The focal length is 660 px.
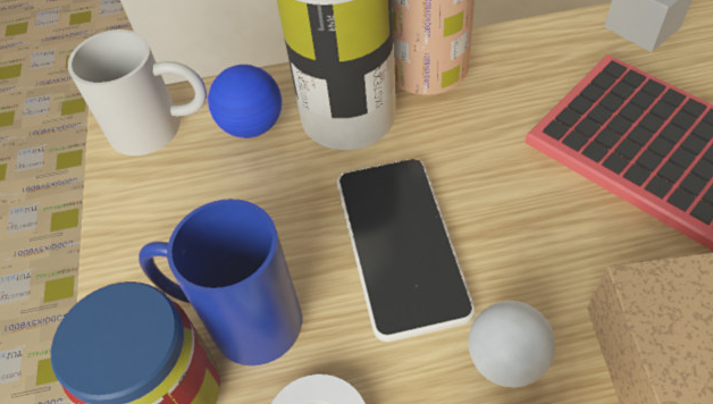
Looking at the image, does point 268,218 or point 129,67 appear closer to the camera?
point 268,218

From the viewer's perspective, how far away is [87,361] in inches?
15.00

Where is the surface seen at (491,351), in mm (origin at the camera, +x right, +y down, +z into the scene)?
(85, 95, 418)

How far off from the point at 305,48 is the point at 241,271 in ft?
0.572

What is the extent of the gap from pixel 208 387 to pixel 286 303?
0.075 metres

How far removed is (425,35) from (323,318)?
0.249 meters

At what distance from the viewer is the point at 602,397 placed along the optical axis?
44.2cm

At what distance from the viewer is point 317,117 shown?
1.850 feet

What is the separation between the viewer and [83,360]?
382mm

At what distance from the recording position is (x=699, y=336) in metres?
0.398

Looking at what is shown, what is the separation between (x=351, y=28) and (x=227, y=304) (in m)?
0.218

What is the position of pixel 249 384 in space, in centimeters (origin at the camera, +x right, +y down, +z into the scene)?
(-7.6, 12.8, 46.7)

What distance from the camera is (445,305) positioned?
48.2 centimetres

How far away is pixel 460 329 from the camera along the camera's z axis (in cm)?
47.9

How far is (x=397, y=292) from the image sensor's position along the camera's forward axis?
19.35 inches

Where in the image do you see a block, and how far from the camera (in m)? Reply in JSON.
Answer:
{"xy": [649, 5], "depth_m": 0.602}
